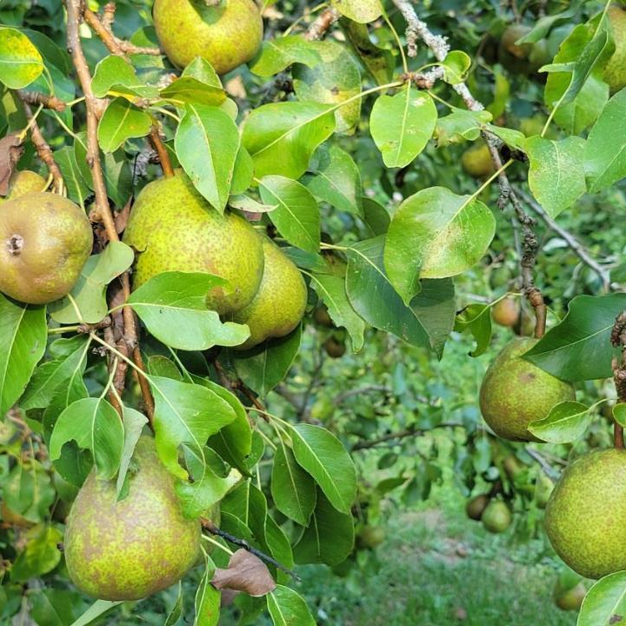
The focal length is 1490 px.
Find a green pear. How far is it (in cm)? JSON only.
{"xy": [130, 534], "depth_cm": 76.3}
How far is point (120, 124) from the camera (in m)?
0.786
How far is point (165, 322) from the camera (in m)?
0.749
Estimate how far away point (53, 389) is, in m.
0.799
